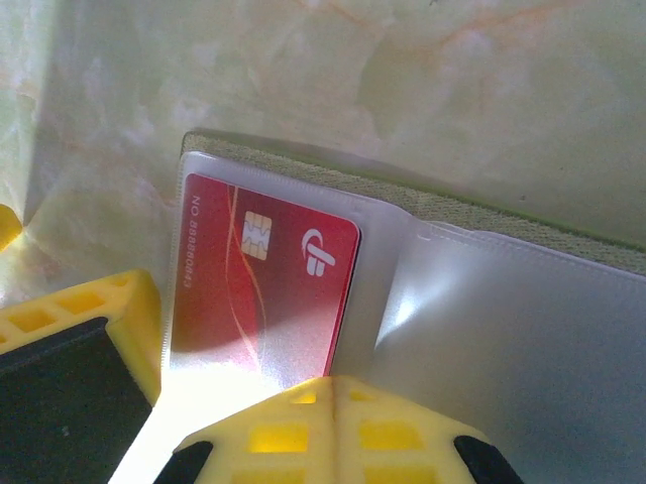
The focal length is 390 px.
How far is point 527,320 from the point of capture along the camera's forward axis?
0.079 metres

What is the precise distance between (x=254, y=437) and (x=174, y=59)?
4.23 inches

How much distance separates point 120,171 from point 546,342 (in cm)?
13.9

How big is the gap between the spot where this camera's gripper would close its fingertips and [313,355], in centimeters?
1.1

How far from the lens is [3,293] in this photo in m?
0.203

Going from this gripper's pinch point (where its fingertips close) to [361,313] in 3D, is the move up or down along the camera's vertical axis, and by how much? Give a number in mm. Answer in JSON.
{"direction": "up", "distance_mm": 20}

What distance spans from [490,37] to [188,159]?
0.080 metres

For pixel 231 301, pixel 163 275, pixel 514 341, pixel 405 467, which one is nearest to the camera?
pixel 405 467

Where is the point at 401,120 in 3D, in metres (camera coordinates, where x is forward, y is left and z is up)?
(0.087, -0.017, 0.027)

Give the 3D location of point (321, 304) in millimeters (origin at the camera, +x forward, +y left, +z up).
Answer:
(95, 1, -15)

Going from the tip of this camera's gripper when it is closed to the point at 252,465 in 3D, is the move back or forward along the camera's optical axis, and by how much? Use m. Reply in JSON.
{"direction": "back", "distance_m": 0.034}

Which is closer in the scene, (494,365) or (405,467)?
(405,467)

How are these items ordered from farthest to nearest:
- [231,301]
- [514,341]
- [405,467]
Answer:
[231,301] → [514,341] → [405,467]

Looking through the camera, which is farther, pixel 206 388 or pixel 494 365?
pixel 206 388

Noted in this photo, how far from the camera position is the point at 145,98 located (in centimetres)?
12.7

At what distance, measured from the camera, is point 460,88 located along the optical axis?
80 mm

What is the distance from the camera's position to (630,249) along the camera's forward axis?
70 millimetres

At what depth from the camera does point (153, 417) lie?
150mm

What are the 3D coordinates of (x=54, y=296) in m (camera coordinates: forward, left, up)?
(0.104, 0.073, -0.015)

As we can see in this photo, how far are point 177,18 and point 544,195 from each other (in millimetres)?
111

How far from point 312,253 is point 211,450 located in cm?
4.7

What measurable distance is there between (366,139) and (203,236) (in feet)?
0.167

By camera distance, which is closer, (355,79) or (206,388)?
(355,79)

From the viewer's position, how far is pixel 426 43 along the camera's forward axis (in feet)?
0.269

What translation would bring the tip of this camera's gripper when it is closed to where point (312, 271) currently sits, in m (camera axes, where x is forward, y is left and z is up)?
(0.002, 0.005, 0.029)

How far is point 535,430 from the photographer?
0.081 metres

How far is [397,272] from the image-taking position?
0.293 ft
